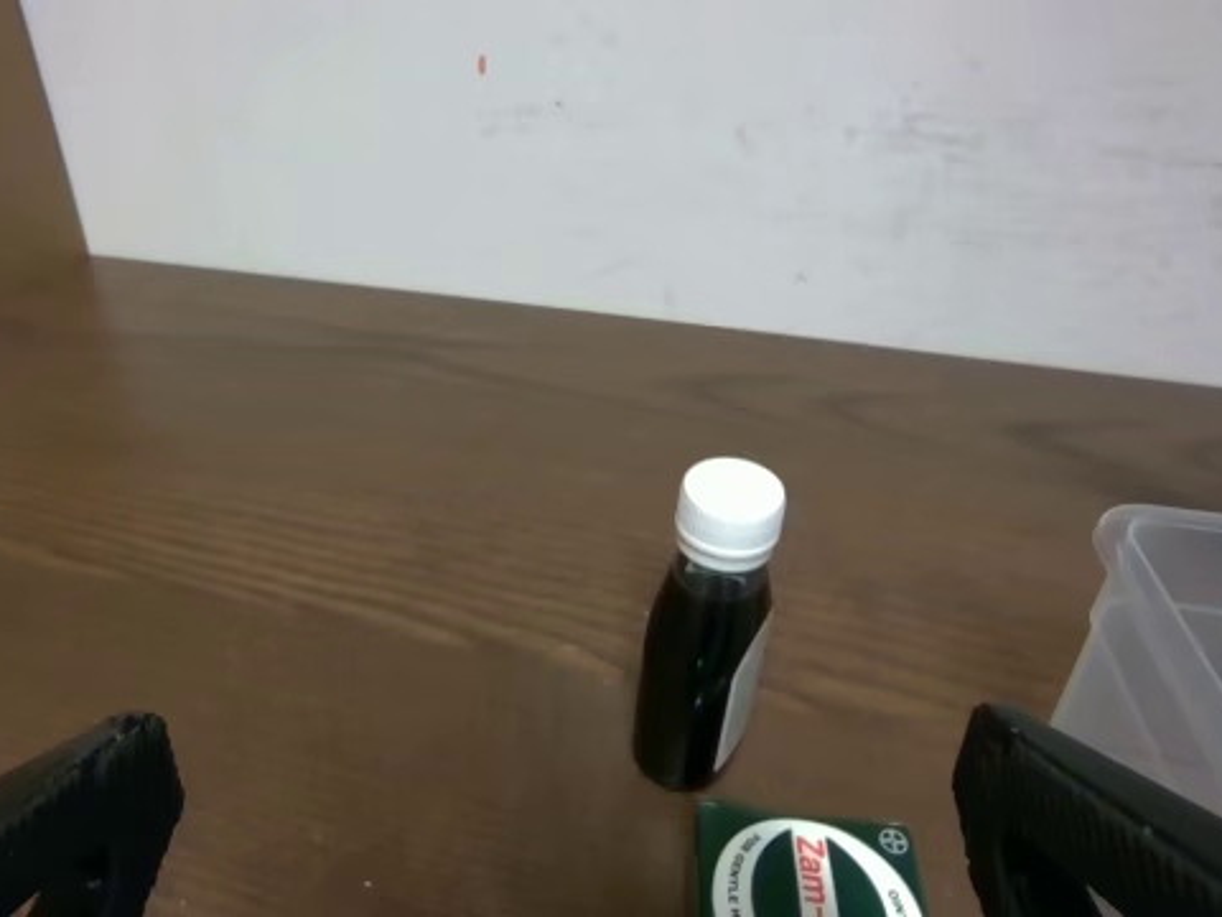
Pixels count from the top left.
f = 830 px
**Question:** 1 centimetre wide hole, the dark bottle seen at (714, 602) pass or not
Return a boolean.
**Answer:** false

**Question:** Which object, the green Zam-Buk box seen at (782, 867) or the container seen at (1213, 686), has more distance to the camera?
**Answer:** the green Zam-Buk box

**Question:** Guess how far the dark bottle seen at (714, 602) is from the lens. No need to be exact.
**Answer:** approx. 24 centimetres

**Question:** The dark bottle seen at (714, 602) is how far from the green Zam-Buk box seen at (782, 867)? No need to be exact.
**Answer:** approx. 7 centimetres

